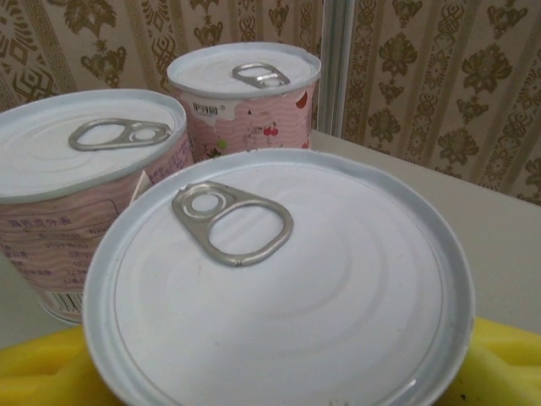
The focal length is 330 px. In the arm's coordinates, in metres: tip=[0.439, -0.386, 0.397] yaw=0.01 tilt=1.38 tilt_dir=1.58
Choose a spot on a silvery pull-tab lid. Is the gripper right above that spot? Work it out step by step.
Silvery pull-tab lid: pixel (192, 209)
Going straight down, the gripper lands at: (279, 324)
Gap right in the picture ≈ -0.020 m
Gap up in the picture ≈ 0.008 m
Picture right, in the arm's axes = (cos(yaw), sin(yaw)) = (cos(0.01), sin(0.01)) = (1.000, 0.010)
Picture up, in the arm's axes = (-sin(yaw), cos(yaw)) = (-0.010, 1.000)
Move = gap right × picture right + gap up × picture up = -0.020 × (1.000, 0.010) + 0.008 × (-0.010, 1.000) = (-0.020, 0.008) m
New position = tip + move = (0.439, -0.386) + (-0.020, 0.008) = (0.419, -0.378) m
Length of the move = √((-0.020)² + 0.008²) = 0.022 m
Lined up (within 0.02 m)? 0.022 ≥ 0.02, so no
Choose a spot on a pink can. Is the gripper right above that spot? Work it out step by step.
Pink can: pixel (245, 93)
Going straight down, the gripper lands at: (279, 324)
Gap right in the picture ≈ -0.011 m
Gap up in the picture ≈ 0.078 m
Picture right, in the arm's axes = (cos(yaw), sin(yaw)) = (cos(0.01), sin(0.01)) = (1.000, 0.010)
Picture up, in the arm's axes = (-sin(yaw), cos(yaw)) = (-0.010, 1.000)
Move = gap right × picture right + gap up × picture up = -0.011 × (1.000, 0.010) + 0.078 × (-0.010, 1.000) = (-0.012, 0.078) m
New position = tip + move = (0.439, -0.386) + (-0.012, 0.078) = (0.427, -0.308) m
Length of the move = √((-0.012)² + 0.078²) = 0.079 m
Lined up (within 0.02 m)? 0.079 ≥ 0.02, so no
